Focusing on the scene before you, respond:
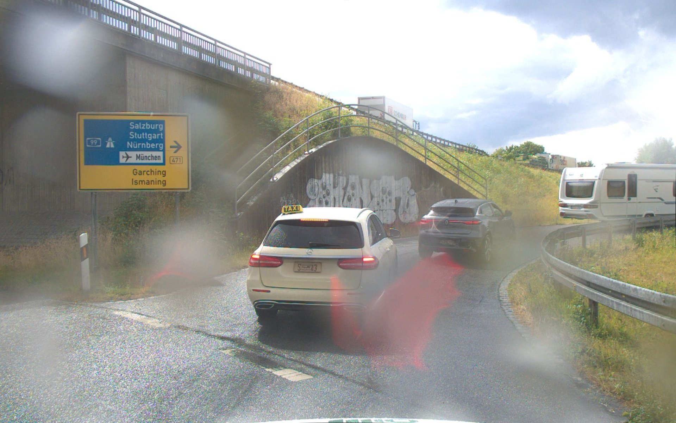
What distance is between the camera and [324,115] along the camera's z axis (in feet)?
74.7

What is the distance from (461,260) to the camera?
1443 cm

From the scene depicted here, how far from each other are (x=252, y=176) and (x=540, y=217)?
1872 centimetres

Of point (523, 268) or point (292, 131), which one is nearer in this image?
point (523, 268)

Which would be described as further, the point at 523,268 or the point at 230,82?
the point at 230,82

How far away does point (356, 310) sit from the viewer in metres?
6.67

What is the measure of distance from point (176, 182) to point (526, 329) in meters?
9.28

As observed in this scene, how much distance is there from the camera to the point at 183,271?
1341 cm

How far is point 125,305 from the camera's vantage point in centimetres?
894

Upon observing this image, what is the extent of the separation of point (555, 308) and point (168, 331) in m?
4.97

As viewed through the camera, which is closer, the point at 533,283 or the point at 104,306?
the point at 104,306

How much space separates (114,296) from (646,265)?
1168 cm

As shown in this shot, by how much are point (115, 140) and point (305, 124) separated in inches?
414

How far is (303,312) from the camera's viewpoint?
679cm

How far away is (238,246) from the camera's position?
1634 cm

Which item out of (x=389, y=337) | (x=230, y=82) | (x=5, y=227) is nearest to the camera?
(x=389, y=337)

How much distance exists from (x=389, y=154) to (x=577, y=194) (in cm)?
823

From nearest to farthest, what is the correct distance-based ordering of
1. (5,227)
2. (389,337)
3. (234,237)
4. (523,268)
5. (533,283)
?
(389,337) < (533,283) < (523,268) < (234,237) < (5,227)

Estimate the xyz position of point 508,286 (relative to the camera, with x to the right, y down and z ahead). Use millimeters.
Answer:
(3136, 1410, 10825)

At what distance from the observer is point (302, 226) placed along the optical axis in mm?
7019

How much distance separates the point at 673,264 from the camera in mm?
13682

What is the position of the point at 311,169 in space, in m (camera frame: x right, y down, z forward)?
(-1.13, -1.29, 20.10)

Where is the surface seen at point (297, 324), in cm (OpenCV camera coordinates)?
(-58, 140, 717)
